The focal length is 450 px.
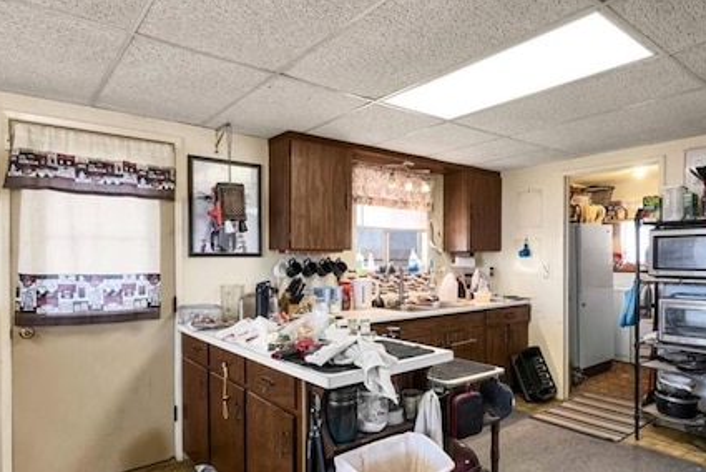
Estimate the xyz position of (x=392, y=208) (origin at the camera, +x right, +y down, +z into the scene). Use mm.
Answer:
(384, -243, 4171)

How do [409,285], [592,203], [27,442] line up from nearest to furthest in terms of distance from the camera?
[27,442], [409,285], [592,203]

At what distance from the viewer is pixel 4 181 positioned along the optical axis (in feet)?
8.27

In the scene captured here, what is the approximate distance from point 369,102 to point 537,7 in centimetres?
114

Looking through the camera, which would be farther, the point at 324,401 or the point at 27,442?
the point at 27,442

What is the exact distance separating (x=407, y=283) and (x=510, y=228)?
50.1 inches

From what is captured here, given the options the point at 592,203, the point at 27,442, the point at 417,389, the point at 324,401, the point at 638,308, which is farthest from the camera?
the point at 592,203

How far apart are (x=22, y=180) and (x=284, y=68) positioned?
1.57m

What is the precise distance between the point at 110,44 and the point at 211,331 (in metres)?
1.53

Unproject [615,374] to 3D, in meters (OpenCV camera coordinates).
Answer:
(2.99, 1.58, 4.80)

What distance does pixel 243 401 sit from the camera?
2.15 m

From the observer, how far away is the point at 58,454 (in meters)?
2.59

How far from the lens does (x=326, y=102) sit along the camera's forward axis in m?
2.61

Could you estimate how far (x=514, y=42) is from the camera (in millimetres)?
1883

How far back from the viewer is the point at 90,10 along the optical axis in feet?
5.63

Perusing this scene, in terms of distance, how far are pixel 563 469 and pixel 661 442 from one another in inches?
37.9

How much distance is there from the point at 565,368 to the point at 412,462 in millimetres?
2949

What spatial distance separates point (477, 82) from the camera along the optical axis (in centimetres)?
235

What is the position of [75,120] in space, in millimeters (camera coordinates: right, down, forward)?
(-1589, -653, 2724)

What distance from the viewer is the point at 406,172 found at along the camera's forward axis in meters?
4.24

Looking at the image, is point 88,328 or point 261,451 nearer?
point 261,451

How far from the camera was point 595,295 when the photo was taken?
186 inches

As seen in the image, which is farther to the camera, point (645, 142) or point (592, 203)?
point (592, 203)
